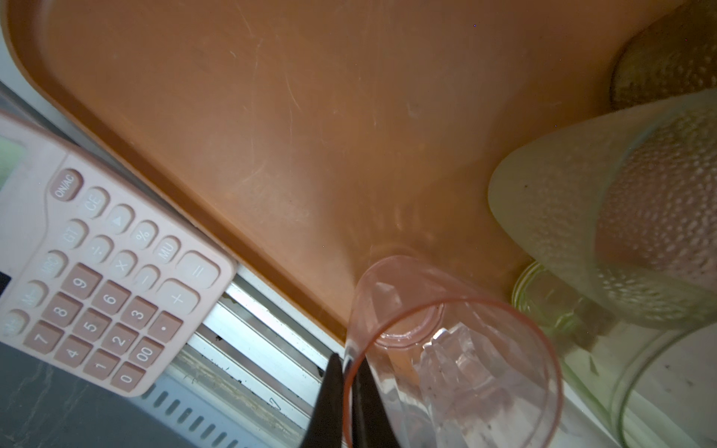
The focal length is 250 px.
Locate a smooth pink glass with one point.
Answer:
[458,349]

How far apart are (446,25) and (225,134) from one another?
0.136 m

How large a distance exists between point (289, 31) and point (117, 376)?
0.226m

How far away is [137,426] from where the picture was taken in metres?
0.195

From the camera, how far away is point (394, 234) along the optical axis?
0.532 ft

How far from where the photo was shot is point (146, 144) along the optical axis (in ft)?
0.492

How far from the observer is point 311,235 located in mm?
162

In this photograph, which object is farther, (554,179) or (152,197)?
(152,197)

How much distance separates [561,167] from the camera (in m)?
0.096

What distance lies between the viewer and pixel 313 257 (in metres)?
0.166

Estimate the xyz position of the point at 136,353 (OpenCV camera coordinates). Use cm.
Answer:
(-13.3, 7.8, 16.1)

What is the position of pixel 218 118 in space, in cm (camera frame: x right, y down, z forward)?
(-7.3, -5.7, 14.6)

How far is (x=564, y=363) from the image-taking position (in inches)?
5.01

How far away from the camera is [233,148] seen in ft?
0.493

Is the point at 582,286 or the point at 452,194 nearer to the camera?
the point at 582,286

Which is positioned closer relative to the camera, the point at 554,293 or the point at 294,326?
the point at 554,293

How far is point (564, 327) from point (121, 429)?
0.312m

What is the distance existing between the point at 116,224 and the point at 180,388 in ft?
0.412
